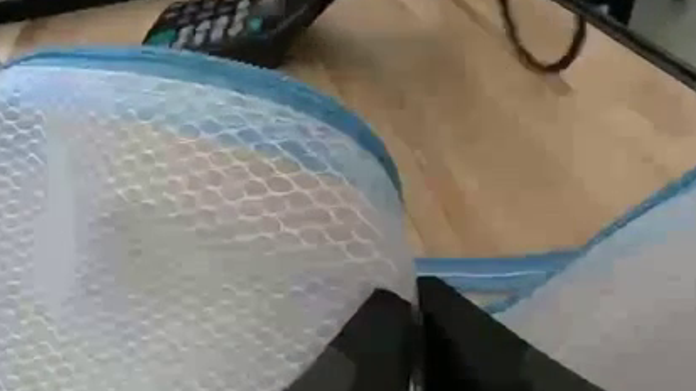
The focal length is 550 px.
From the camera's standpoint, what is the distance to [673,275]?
21.5cm

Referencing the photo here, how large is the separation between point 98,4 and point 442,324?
549 millimetres

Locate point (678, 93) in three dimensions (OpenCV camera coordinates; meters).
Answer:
(0.201, -0.062, 0.325)

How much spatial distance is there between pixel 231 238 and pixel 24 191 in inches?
1.83

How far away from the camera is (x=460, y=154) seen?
299 millimetres

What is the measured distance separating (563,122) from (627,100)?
0.155 feet

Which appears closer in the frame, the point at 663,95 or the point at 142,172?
the point at 142,172

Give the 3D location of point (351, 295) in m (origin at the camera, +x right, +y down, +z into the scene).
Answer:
(0.001, 0.019, 0.104)

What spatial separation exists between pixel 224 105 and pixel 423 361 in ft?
0.205

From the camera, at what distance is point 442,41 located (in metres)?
0.407

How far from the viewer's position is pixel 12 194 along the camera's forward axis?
0.115 metres

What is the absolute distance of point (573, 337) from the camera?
20.0 centimetres

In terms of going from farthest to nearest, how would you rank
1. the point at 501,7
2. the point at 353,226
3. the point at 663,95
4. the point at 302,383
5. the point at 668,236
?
the point at 501,7 > the point at 663,95 > the point at 668,236 > the point at 353,226 > the point at 302,383

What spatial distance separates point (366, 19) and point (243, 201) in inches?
14.70

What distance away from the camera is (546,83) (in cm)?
34.9

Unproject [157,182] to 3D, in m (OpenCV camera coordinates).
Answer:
(-0.038, -0.002, 0.109)

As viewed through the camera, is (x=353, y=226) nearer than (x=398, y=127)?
Yes

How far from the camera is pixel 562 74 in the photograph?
13.95 inches

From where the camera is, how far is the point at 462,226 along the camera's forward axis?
256 mm

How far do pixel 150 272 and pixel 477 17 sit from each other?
1.272 feet

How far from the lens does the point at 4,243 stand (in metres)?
0.114

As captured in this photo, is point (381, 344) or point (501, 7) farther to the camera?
point (501, 7)

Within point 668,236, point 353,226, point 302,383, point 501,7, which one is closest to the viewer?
point 302,383
